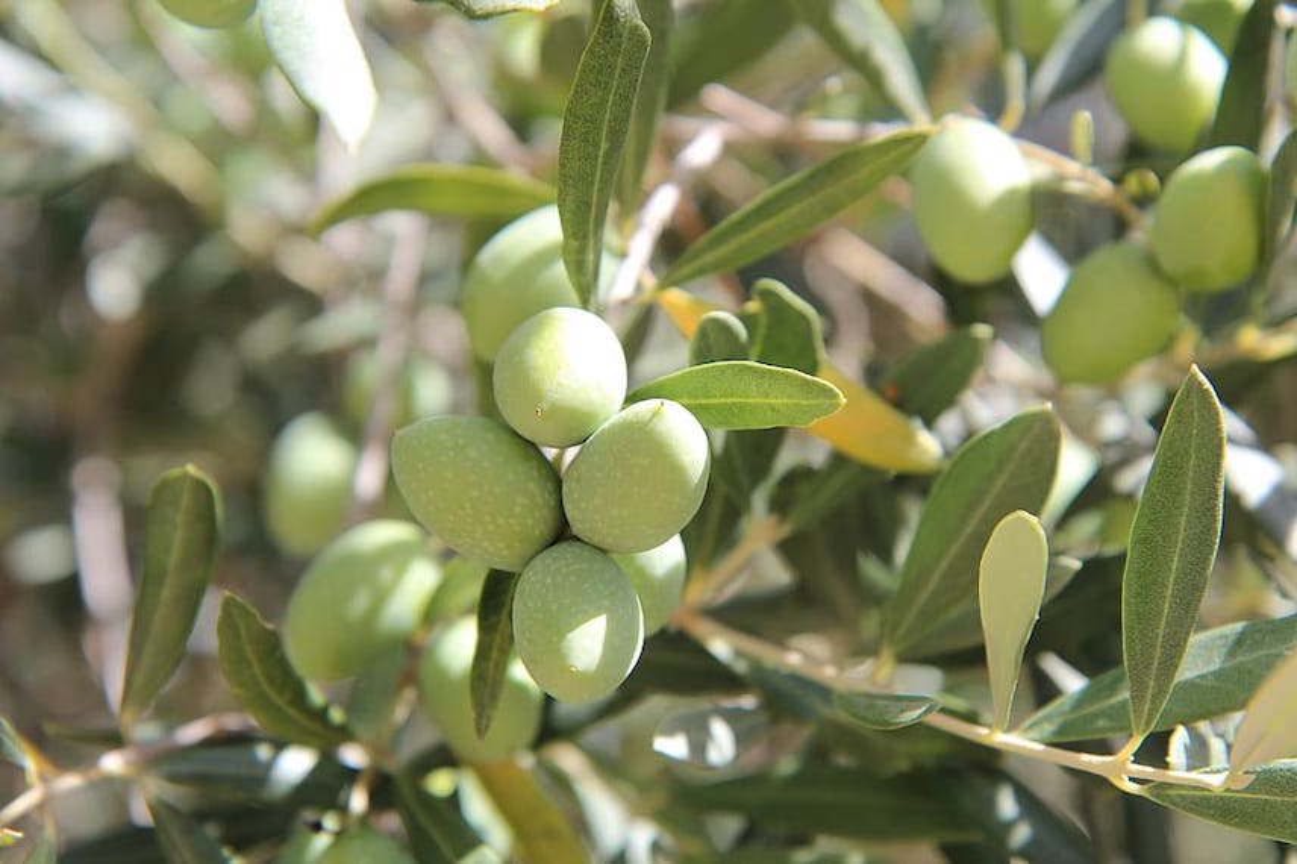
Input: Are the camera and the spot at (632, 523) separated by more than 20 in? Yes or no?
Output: no
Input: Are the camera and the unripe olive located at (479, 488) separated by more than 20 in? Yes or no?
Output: no
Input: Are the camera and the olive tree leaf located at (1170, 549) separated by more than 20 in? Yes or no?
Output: no
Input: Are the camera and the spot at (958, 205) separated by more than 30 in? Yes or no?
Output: no
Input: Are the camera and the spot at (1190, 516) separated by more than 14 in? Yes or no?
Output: no
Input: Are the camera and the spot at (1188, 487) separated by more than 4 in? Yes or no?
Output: yes
